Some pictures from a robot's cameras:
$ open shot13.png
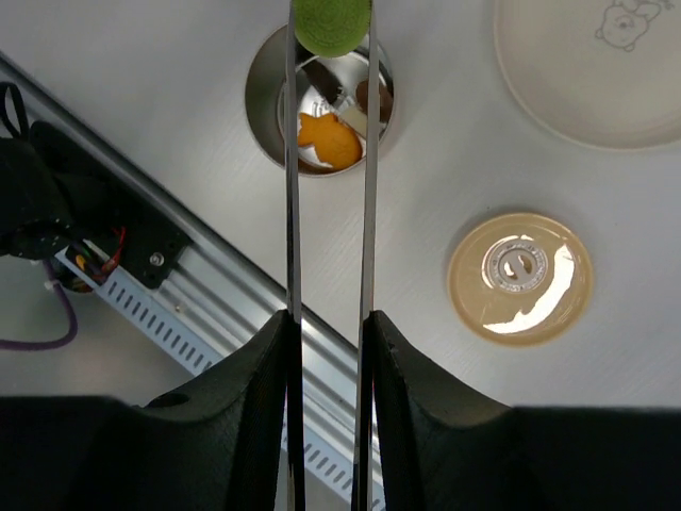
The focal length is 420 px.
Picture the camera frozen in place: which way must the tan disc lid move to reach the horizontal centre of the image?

left

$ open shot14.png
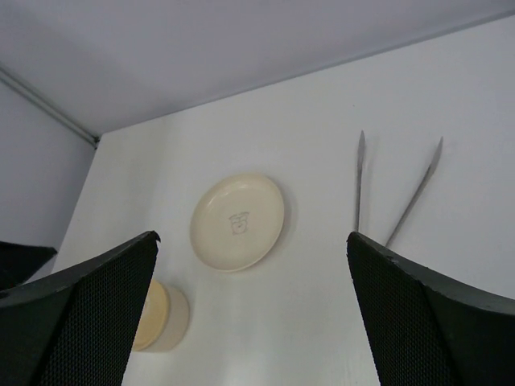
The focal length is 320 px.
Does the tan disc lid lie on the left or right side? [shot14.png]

left

